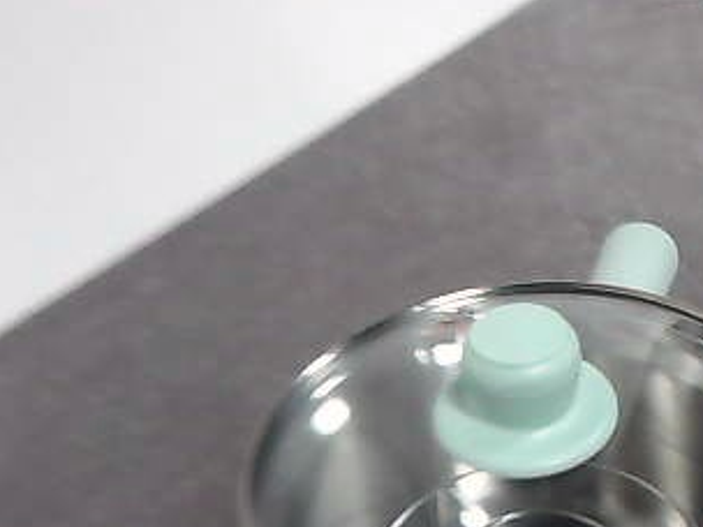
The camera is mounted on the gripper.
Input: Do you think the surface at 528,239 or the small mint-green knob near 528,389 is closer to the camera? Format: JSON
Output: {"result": "small mint-green knob near 528,389"}
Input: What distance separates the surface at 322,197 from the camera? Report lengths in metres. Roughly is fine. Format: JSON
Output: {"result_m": 0.72}
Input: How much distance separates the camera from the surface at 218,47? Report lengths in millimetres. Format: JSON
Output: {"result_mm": 718}
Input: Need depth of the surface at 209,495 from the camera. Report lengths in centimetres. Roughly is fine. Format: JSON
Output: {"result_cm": 50}
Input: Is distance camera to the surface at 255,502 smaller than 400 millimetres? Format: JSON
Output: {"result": true}
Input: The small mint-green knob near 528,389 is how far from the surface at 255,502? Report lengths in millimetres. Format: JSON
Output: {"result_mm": 88}
